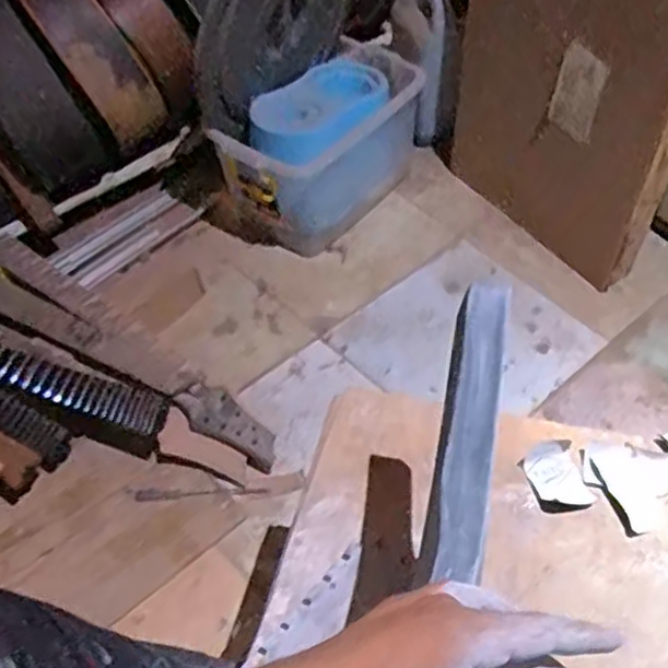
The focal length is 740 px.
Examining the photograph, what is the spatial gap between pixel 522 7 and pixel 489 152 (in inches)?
12.09

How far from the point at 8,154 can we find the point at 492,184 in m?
0.957

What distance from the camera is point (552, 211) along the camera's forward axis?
149.7cm

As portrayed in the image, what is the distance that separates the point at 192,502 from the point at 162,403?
17.4cm

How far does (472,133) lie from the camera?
162.3cm

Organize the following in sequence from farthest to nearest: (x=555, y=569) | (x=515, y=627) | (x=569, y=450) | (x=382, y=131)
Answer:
(x=382, y=131) > (x=569, y=450) > (x=555, y=569) > (x=515, y=627)

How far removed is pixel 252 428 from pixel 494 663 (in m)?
0.961

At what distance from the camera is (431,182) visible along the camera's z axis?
1.653 meters

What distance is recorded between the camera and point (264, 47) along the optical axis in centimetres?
148.5

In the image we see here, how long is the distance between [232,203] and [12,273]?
1.368 feet

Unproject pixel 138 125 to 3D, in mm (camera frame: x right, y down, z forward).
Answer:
(-373, -394, 1576)

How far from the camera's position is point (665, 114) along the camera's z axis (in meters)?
1.209

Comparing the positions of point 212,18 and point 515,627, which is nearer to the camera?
point 515,627

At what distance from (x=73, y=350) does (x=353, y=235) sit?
613 millimetres

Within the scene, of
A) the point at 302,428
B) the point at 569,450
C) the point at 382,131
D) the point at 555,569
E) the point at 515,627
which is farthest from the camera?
the point at 382,131

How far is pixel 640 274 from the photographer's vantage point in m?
1.480

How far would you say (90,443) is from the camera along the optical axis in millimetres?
1250

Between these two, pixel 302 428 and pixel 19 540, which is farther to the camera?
pixel 302 428

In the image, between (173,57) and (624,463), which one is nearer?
(624,463)

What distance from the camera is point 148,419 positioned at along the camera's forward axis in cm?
125.4

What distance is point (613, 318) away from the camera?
142.1 centimetres

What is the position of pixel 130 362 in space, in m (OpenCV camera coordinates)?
(-0.338, 0.056, 1.300)

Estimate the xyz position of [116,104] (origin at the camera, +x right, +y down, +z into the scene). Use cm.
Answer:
(-40.0, -41.9, 153.1)
